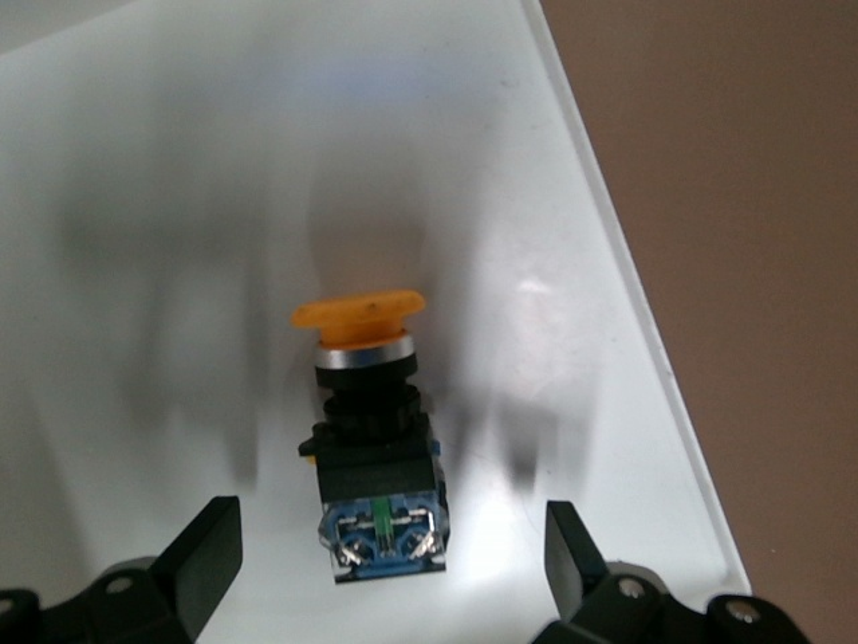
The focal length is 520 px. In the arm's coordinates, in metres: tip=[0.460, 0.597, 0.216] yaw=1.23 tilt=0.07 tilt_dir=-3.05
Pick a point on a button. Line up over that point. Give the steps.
Button: at (377, 456)
Spot straight below the gripper: (398, 513)
Gap right in the image ≈ -0.005 m
Gap up in the image ≈ 0.022 m
Image right, in the arm's axes = (cos(yaw), sin(yaw)) = (cos(1.23), sin(1.23)) = (0.334, 0.942)
Image up, in the arm's axes = (-sin(yaw), cos(yaw)) = (-0.942, 0.334)
Move = gap right · image right + gap up · image up = -0.005 · (0.334, 0.942) + 0.022 · (-0.942, 0.334) = (-0.022, 0.003) m
Target = tip + move = (0.460, 0.597) + (-0.022, 0.003) = (0.438, 0.600) m
Length of the move = √((-0.022)² + 0.003²) = 0.022 m
Lined up before moving (within 0.02 m)? 0.022 ≥ 0.02, so no
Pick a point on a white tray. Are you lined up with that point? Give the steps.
White tray: at (161, 175)
Spot straight below the gripper: (398, 513)
Gap right in the image ≈ -0.074 m
Gap up in the image ≈ 0.108 m
Image right, in the arm's axes = (cos(yaw), sin(yaw)) = (cos(1.23), sin(1.23)) = (0.334, 0.942)
Image up, in the arm's axes = (-sin(yaw), cos(yaw)) = (-0.942, 0.334)
Move = gap right · image right + gap up · image up = -0.074 · (0.334, 0.942) + 0.108 · (-0.942, 0.334) = (-0.126, -0.034) m
Target = tip + move = (0.460, 0.597) + (-0.126, -0.034) = (0.334, 0.563) m
Length of the move = √((-0.126)² + (-0.034)²) = 0.131 m
Lined up (within 0.02 m)? 0.131 ≥ 0.02, so no
